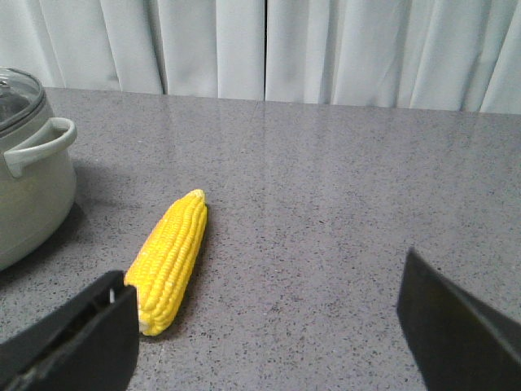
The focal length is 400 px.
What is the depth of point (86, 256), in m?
0.406
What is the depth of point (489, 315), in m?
0.083
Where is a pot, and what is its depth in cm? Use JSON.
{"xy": [37, 171], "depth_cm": 36.5}
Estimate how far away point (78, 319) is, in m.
0.086
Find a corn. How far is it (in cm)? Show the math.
Position in the image: (159, 272)
Edge pixels: (140, 250), (192, 269)
Size in pixels = sqrt((192 - 140)^2 + (269 - 250)^2) = 55 px
Real size: about 4.8 cm
Distance = focal length * real size / size in pixels = 400 * 4.8 / 55 = 34.9 cm
